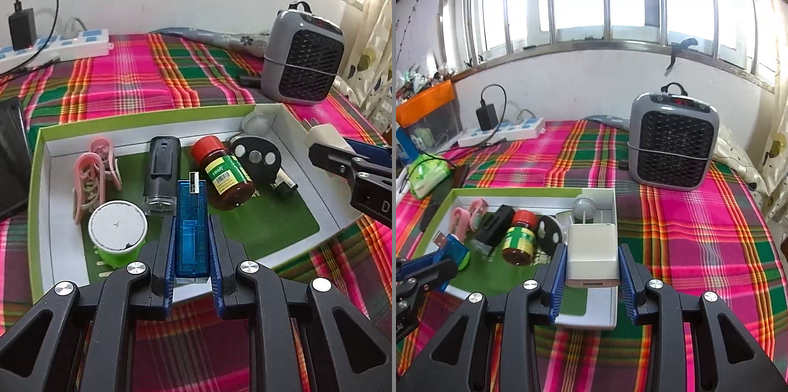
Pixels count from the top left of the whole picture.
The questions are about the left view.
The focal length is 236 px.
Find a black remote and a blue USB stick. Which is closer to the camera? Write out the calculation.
Black remote: at (256, 158), depth ≈ 18.5 cm
Blue USB stick: at (192, 226), depth ≈ 11.1 cm
Compare the depths: 11.1 < 18.5
Closer to the camera: blue USB stick
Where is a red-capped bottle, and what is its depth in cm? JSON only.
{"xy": [224, 174], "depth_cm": 16.7}
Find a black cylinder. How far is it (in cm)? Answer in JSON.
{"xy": [162, 172], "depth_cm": 16.9}
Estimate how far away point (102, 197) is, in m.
0.149
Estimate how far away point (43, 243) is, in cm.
12.4
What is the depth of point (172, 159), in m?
0.180
